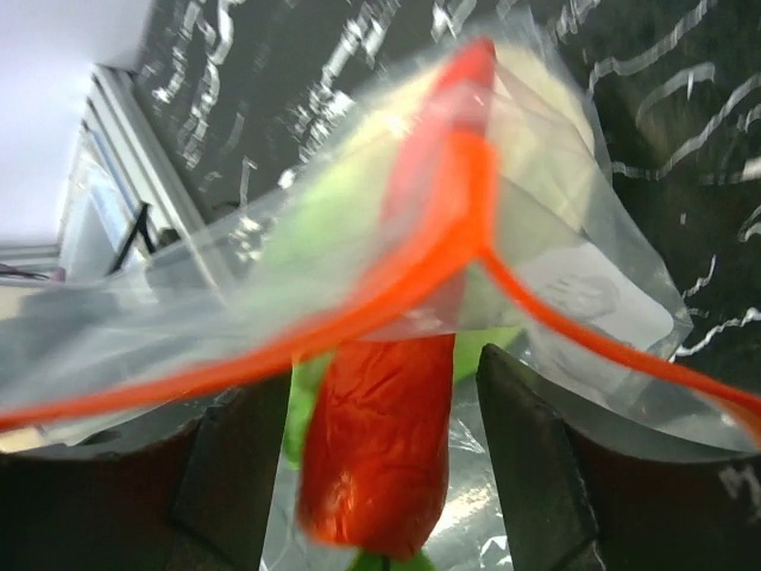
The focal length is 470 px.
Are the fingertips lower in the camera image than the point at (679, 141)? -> yes
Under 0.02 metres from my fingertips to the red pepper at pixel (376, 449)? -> no
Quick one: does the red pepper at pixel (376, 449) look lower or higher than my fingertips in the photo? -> lower
